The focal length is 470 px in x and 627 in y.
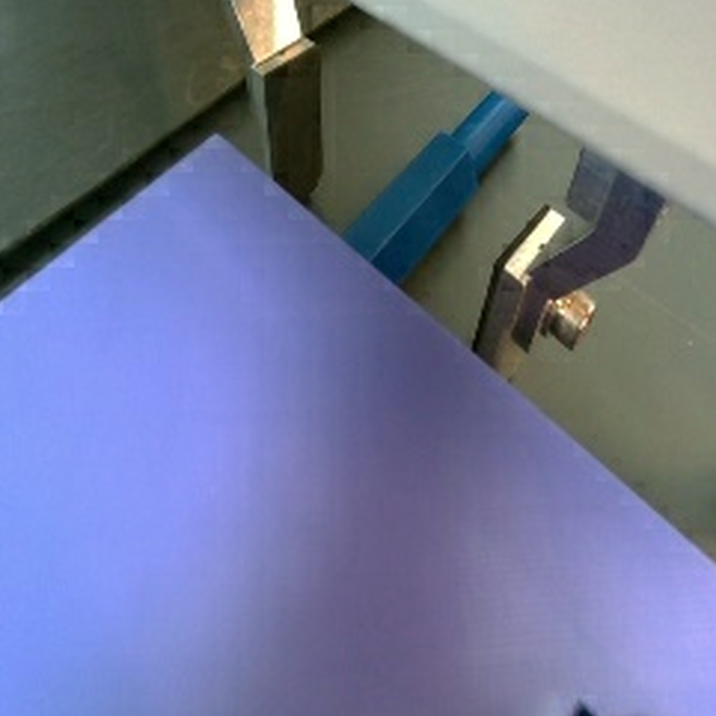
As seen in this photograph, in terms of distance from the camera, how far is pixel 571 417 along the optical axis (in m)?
0.13

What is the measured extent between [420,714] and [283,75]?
0.11 metres

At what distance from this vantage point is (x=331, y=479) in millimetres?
66

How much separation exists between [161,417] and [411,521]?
0.04 meters

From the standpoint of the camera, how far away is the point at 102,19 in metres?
0.17

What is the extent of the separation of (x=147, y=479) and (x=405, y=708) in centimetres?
4.2

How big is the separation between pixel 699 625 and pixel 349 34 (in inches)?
9.03

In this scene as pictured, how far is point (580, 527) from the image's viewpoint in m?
0.06

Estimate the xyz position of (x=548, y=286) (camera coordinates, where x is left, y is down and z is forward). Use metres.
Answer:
(-0.043, -0.012, 0.105)

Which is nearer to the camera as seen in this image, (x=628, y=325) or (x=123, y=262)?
(x=123, y=262)

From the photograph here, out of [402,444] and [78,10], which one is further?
[78,10]

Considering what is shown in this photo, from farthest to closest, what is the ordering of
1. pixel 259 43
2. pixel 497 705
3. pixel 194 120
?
pixel 194 120 > pixel 259 43 > pixel 497 705

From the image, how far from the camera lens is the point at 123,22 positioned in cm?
16.9

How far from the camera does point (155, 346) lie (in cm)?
7.7

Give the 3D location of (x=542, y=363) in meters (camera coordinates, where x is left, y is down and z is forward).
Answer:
(-0.056, 0.001, 0.142)

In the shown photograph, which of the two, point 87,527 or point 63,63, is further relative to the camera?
point 63,63

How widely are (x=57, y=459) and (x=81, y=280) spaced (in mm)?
27

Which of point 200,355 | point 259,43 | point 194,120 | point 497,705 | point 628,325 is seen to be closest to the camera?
point 497,705

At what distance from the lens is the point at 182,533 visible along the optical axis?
0.206ft

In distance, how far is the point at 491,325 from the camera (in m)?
0.12

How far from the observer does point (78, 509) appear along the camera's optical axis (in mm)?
64

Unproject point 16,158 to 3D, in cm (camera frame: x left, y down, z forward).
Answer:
(11.4, -5.0, 15.2)

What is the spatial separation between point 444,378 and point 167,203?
0.198ft
